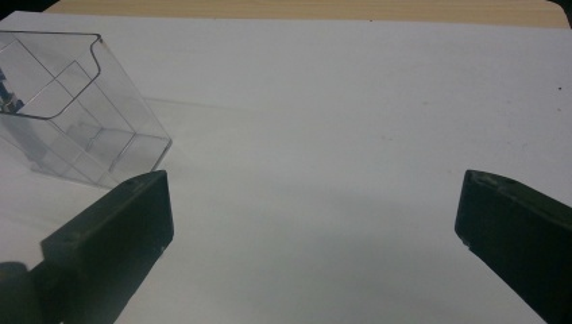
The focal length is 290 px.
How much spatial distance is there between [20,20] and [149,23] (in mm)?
259

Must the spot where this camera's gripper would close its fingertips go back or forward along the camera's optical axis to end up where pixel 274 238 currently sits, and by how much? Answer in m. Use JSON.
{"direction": "forward", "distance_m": 0.083}

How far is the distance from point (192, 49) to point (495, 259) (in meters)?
0.36

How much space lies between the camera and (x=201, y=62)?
0.33 m

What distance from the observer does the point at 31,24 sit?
464 mm

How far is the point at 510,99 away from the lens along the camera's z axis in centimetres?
23.2

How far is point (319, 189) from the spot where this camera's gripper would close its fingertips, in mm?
101

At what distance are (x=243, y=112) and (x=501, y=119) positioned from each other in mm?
209

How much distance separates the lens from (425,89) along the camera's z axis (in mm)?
252

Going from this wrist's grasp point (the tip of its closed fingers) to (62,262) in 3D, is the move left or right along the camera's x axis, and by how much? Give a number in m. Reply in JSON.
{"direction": "left", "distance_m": 0.051}

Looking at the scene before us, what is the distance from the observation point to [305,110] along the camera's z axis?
25.9 centimetres

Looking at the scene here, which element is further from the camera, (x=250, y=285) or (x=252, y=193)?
(x=252, y=193)

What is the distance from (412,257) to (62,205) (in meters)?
0.27

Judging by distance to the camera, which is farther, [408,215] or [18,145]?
[18,145]

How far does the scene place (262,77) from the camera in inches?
11.62

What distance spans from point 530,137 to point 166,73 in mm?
340

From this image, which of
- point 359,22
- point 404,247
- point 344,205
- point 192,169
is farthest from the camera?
point 359,22

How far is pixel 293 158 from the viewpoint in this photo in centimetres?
23.1

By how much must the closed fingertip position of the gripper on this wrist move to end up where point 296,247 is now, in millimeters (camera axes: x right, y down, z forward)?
(-2, 49, 77)

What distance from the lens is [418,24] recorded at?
305 mm

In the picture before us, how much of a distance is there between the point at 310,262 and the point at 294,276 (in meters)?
0.01

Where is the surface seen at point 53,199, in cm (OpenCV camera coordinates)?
(-19.4, 3.2, 24.3)

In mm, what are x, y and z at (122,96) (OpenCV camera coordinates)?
(-112, -45, 201)

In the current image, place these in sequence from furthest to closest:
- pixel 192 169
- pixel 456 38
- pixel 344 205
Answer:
pixel 456 38 > pixel 192 169 > pixel 344 205

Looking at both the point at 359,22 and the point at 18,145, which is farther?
the point at 359,22

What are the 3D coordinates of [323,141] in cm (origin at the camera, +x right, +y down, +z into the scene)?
(3.0, -1.6, 23.6)

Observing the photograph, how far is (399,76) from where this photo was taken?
266 mm
